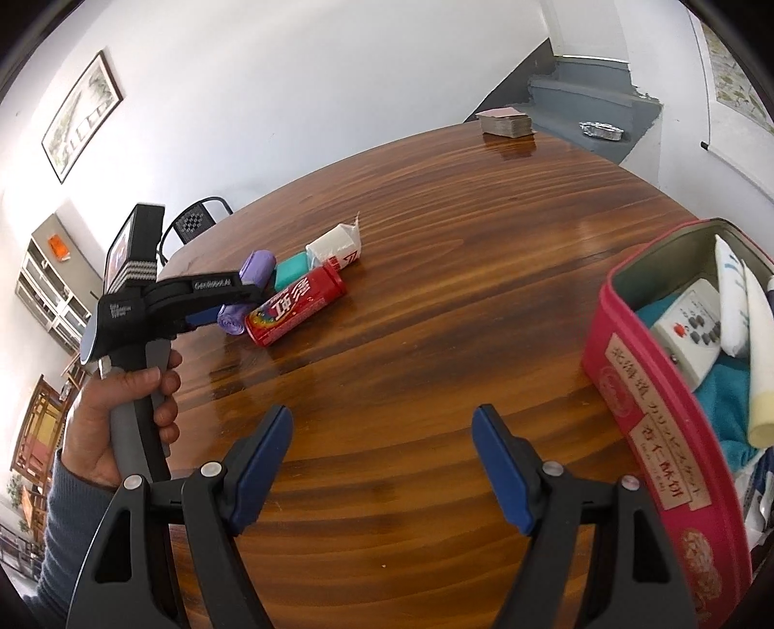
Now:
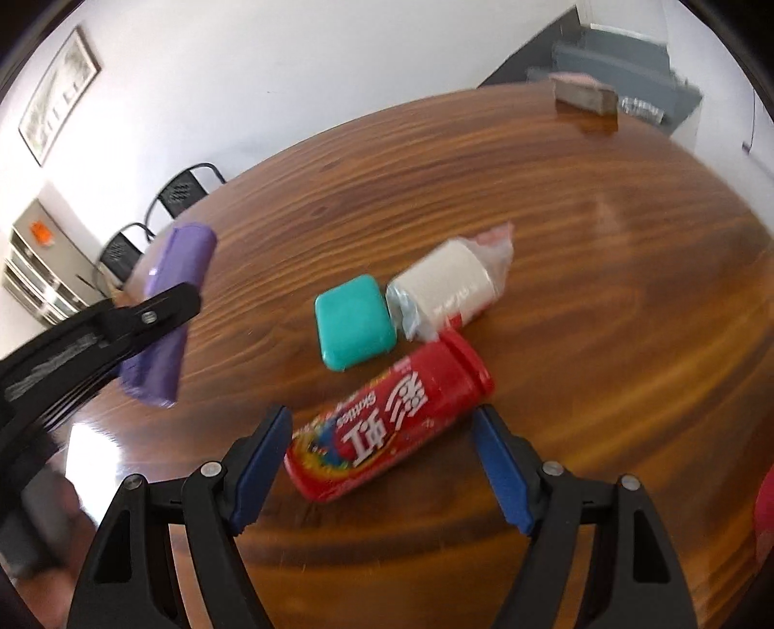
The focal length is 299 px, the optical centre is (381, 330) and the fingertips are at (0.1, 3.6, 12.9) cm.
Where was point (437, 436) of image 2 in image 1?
[315, 309]
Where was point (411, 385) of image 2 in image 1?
[303, 282]
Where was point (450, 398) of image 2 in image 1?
[322, 290]
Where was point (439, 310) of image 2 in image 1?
[325, 255]
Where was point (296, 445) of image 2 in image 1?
[250, 315]
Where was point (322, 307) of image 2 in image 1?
[279, 267]
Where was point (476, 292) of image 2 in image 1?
[345, 248]
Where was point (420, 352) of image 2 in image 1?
[310, 271]
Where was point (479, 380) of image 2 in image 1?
[336, 282]
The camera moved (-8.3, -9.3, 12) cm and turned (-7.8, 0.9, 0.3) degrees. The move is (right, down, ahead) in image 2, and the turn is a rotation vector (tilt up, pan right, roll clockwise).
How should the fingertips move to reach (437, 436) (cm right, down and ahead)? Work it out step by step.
In image 1: (315, 309)
Lens distortion: small
Without the rotation = (315, 309) rotated by (7.8, -0.9, -0.3) degrees = (309, 268)
Parallax in y = 268 - 436 = -168 px
Pixels from centre = 268 - 330 = -62 px
Depth = (focal length * move down - pixels from centre * move ahead) / parallax = (299 * (-9.3) - (-62) * 12) / (-168) = (-2780.7 - (-744)) / (-168) = -2036.7 / (-168) = 12.1 cm
Right of the camera ≈ 2.4 cm
Down from the camera ≈ 4.5 cm
Offset = (right, down, depth) - fingertips = (2.4, 4.5, 12.1) - (0.1, 3.6, 12.9) = (2.3, 0.9, -0.8) cm
Is that point where the fingertips would close? maybe
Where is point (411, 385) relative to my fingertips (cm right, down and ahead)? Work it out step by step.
In image 1: (303, 282)
Lens distortion: small
Without the rotation = (303, 282) rotated by (7.8, -0.9, -0.3) degrees = (295, 239)
Parallax in y = 239 - 385 = -146 px
Pixels from centre = 239 - 330 = -91 px
Depth = (focal length * move down - pixels from centre * move ahead) / parallax = (299 * (-9.3) - (-91) * 12) / (-146) = (-2780.7 - (-1092)) / (-146) = -1688.7 / (-146) = 11.6 cm
Right of the camera = (x - centre x) * depth / focal length = (411 - 381) * 11.6 / 299 = 1.2 cm
Down from the camera = (y - centre y) * depth / focal length = (385 - 330) * 11.6 / 299 = 2.1 cm
Offset = (right, down, depth) - fingertips = (1.2, 2.1, 11.6) - (0.1, 3.6, 12.9) = (1.1, -1.5, -1.3) cm
Is that point where the fingertips would close? maybe
